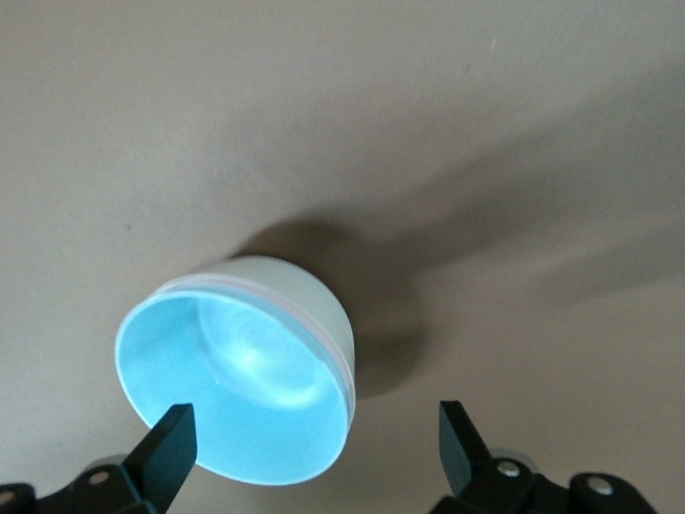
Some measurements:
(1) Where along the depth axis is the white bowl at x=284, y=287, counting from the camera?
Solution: Approximately 187 mm.
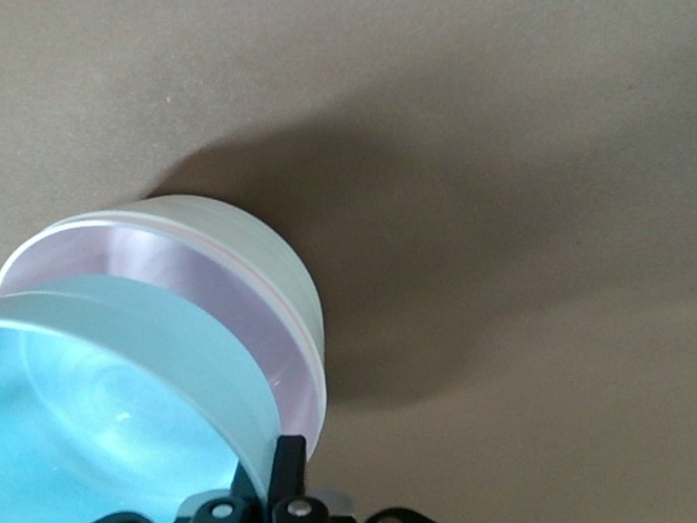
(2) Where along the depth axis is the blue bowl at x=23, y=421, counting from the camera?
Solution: Approximately 169 mm.
